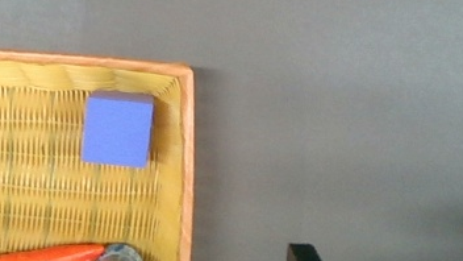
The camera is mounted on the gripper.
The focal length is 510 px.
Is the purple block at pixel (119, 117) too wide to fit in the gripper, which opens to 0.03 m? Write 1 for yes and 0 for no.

1

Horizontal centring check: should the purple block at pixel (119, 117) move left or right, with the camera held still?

Right.

